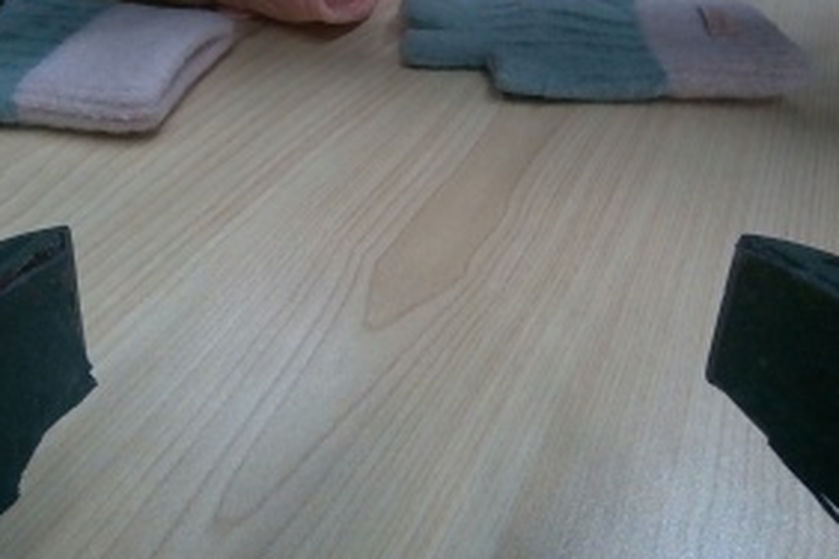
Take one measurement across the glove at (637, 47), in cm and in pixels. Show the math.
Real span ≈ 16.3 cm
Edges: (407, 21), (809, 68)
Apparent span = √((809 - 407)² + (68 - 21)²) = 405 px
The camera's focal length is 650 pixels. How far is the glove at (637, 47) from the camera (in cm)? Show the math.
Distance from the camera = focal length · real span / apparent span = 650 · 16.3 / 405 = 26.2 cm
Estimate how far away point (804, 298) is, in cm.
7.4
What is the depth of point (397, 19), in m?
0.303
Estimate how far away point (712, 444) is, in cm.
13.9
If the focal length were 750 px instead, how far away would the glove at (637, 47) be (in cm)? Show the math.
Distance from the camera = focal length · real span / apparent span = 750 · 16.3 / 405 = 30.2 cm
